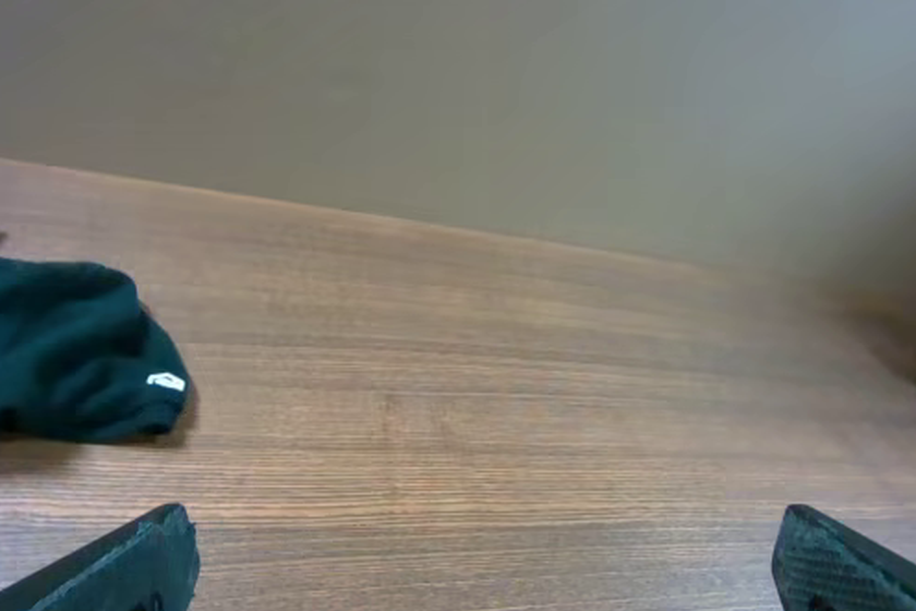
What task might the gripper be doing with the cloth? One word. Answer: Folding
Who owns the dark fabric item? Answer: Can't tell from the photo.
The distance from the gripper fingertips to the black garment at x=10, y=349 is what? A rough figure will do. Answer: 12 inches
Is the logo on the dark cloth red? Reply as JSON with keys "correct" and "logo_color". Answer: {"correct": false, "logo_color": "white"}
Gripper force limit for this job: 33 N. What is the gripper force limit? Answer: 33 N
